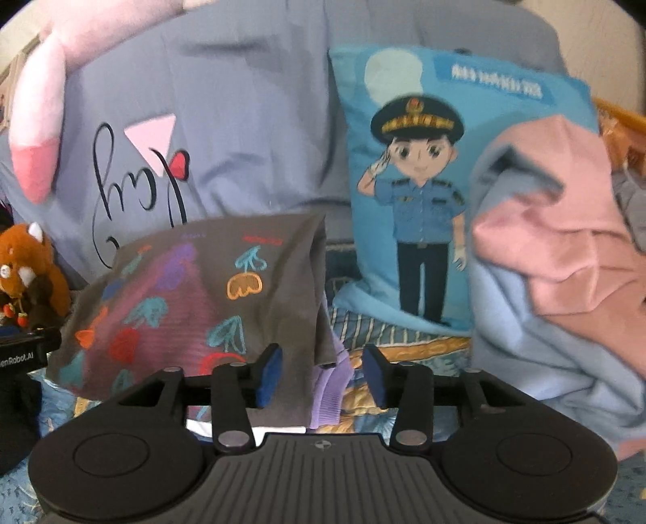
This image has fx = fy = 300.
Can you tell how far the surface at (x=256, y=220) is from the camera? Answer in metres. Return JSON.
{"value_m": 0.307}
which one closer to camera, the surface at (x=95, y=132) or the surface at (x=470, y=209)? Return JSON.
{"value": "surface at (x=470, y=209)"}
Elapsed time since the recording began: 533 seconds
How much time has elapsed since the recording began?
533 seconds have elapsed since the recording began.
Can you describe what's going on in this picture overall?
A black gripper with two jaws reaches toward a soft, cluttered area that looks like a bed. There are pillows, a dark printed piece of fabric, pink and light blue cloth, and some plush toys around it.
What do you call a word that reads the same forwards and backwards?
A palindrome
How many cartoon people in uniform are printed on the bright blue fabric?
There is one cartoon person in uniform.
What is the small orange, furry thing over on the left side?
It looks like a small plush animal toy.
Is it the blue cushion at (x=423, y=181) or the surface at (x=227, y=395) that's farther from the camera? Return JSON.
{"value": "blue cushion at (x=423, y=181)"}
